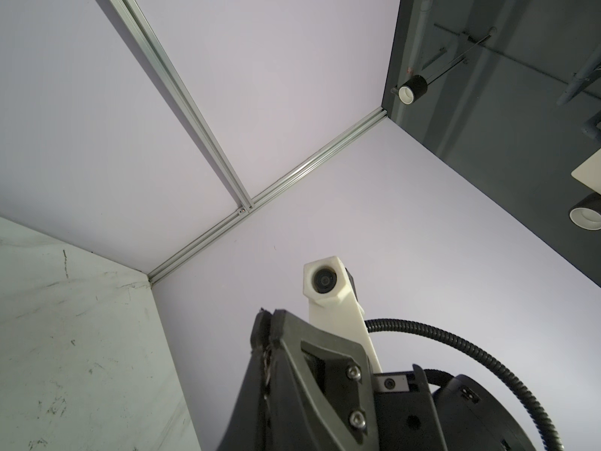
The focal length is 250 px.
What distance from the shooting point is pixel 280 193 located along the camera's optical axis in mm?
855

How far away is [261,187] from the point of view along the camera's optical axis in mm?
808

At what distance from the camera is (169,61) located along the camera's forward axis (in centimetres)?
39.8

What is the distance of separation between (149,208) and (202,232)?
213mm

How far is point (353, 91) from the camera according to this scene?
2.481 ft

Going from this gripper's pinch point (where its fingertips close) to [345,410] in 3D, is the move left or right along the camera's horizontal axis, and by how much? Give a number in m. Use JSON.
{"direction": "right", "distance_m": 0.034}

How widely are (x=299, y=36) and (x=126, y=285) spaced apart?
0.696 meters

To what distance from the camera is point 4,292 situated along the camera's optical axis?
0.334 metres

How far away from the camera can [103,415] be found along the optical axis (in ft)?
1.257

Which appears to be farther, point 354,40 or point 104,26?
point 354,40

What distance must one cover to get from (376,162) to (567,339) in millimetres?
585

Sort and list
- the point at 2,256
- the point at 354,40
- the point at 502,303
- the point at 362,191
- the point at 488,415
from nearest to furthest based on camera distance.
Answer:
the point at 488,415
the point at 2,256
the point at 354,40
the point at 502,303
the point at 362,191

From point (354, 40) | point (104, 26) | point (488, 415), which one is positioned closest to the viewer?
point (488, 415)

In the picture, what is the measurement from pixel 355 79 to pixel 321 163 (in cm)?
25.1

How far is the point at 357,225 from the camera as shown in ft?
2.581

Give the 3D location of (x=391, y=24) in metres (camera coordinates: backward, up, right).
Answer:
(-0.669, 0.475, 0.225)

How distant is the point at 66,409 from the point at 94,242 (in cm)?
35.9

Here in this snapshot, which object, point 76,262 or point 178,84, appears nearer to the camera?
point 178,84

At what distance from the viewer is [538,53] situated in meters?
2.067

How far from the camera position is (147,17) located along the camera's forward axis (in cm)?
34.8

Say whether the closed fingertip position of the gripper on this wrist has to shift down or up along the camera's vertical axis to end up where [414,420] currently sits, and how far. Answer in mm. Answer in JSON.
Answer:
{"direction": "down", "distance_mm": 46}

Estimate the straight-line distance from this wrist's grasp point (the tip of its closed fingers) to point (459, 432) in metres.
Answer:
0.164

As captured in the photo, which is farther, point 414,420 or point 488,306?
point 488,306

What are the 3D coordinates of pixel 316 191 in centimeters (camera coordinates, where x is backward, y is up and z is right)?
(-84.5, 10.7, 4.7)

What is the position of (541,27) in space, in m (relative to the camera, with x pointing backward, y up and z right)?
(-1.975, 1.296, 1.660)

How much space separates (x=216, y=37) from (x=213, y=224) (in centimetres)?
50.6

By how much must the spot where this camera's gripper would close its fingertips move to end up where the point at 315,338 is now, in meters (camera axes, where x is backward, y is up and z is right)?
(-0.031, -0.001, 0.019)
